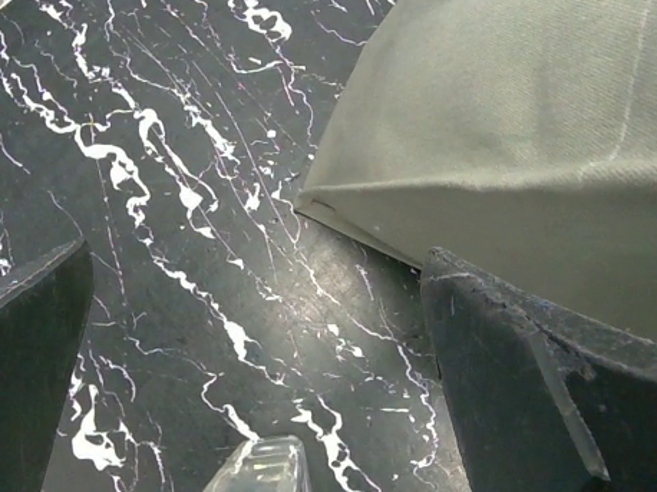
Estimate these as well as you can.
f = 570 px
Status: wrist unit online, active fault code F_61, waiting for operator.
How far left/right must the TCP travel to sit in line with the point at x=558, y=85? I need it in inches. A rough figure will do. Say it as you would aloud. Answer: four inches right
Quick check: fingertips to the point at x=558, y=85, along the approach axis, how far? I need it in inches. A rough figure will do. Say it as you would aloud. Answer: two inches
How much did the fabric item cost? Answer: Can't tell from the photo
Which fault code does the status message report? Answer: The status message reports fault code F_61.
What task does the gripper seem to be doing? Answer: Possibly reaching for the fabric item, but it's unclear
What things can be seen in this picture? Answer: Olive-grey fabric item, clear plastic object, dark gripper jaws, black-and-white marbled surface
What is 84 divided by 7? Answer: 12
